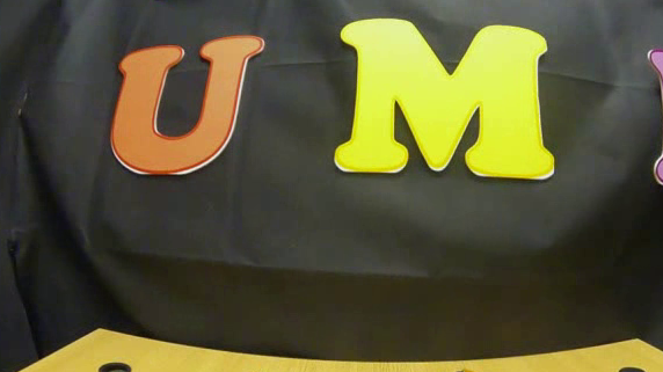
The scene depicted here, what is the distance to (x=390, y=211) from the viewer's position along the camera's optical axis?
53.0 cm

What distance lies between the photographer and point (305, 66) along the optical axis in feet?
1.851

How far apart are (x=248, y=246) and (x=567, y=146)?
20.88 inches

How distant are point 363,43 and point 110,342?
2.231 ft

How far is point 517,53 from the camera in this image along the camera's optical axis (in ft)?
1.732

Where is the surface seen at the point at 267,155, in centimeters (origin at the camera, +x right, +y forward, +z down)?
(-9.7, 55.2, -5.3)

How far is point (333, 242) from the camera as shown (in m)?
0.533

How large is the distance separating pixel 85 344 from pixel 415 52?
2.455 ft

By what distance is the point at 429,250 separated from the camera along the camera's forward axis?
51.7 cm

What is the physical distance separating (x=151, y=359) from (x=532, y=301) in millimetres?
604

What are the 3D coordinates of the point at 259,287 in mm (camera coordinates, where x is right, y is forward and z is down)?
(-113, 536, 173)

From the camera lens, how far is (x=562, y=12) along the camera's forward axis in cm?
53.1

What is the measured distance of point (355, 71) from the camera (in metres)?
0.555

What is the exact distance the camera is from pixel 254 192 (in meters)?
0.548

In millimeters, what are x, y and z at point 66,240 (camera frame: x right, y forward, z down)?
(-494, 551, 93)

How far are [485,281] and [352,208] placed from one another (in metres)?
0.238

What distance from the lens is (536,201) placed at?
1.649ft

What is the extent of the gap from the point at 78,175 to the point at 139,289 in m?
0.256
